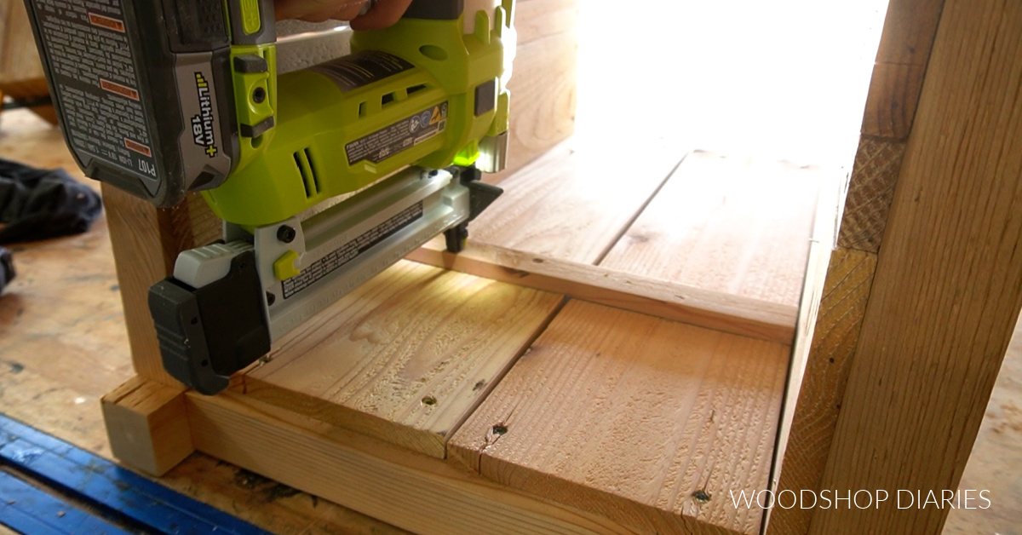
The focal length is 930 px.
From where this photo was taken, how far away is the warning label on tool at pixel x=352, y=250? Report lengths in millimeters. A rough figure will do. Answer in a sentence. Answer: It's 550 millimetres away.
